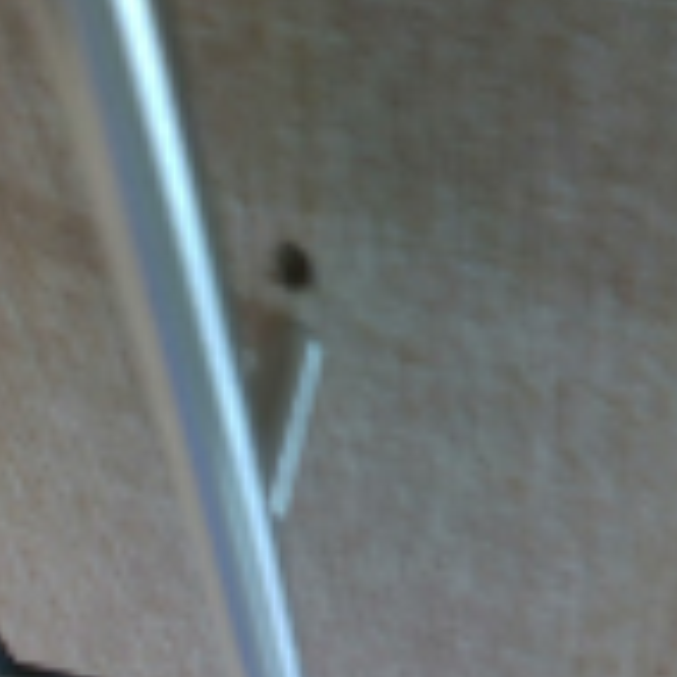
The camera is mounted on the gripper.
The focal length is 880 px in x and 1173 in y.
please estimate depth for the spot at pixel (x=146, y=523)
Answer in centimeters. approximately 18.1 centimeters
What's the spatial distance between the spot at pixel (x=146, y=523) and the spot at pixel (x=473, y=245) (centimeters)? approximately 9.4 centimeters
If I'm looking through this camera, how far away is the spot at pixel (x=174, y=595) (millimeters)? approximately 198 millimeters
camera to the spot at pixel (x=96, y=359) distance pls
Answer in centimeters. approximately 15.0 centimeters
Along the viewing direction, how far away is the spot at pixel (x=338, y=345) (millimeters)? approximately 133 millimeters
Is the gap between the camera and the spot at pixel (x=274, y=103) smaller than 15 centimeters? yes
